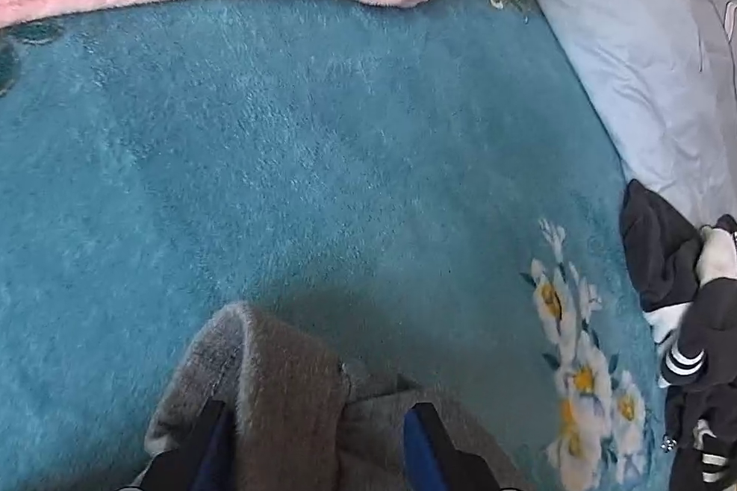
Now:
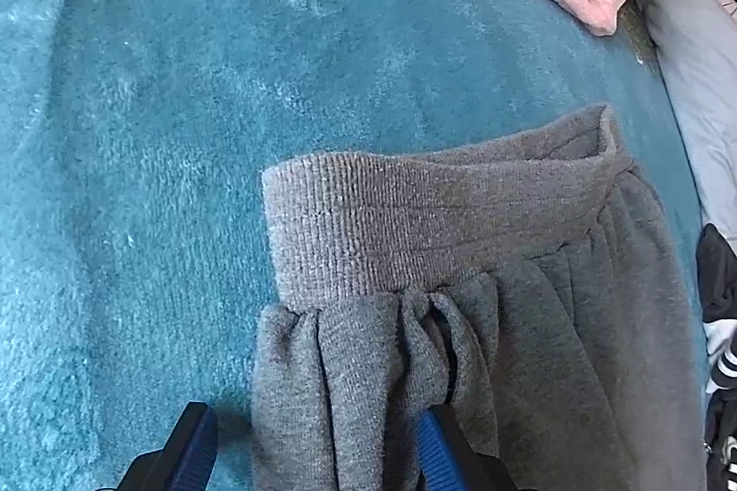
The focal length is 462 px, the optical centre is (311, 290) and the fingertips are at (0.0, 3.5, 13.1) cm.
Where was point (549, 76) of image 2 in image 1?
[288, 144]
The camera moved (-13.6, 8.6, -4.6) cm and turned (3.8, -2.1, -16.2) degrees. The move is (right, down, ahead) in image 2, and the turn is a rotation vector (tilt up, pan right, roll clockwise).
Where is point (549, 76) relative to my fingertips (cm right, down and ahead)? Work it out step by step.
In image 1: (288, 144)
Lens distortion: too large to triangulate
Estimated depth ≈ 23.8 cm
Right of the camera ≈ 14.8 cm
Down from the camera ≈ -13.4 cm
Offset = (right, down, depth) − fingertips = (14.8, -13.4, 23.8) − (0.0, 3.5, 13.1) = (14.8, -16.9, 10.7) cm
If I closed now, would that point be between the fingertips? no
